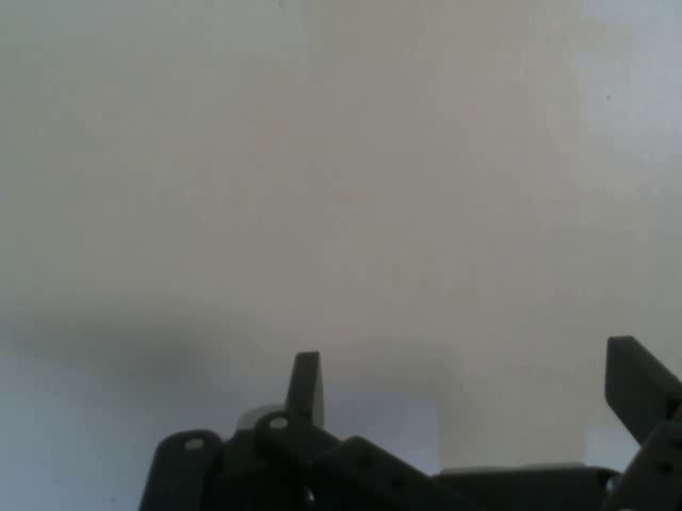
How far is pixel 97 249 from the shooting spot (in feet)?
1.048

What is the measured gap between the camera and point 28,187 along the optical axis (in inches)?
12.52

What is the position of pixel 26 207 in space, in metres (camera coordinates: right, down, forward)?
(-0.155, -0.023, 0.319)

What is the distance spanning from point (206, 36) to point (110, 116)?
60 millimetres

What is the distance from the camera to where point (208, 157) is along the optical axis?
0.313 metres

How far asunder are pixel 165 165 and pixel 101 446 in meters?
0.146

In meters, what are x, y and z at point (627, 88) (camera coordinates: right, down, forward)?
(0.132, -0.077, 0.300)

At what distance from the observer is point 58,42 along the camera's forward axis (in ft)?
1.020

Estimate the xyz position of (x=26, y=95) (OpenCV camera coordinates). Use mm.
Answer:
(-152, -77, 314)

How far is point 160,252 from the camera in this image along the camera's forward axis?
0.318m

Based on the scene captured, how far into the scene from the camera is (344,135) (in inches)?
12.15

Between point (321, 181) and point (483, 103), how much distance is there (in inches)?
3.33

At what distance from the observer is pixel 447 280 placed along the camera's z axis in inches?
12.31

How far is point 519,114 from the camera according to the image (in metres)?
0.304

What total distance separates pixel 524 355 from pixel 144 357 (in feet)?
0.615

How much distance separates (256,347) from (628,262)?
0.602 ft

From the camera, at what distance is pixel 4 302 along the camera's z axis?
32.4 cm

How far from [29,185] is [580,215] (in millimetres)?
266
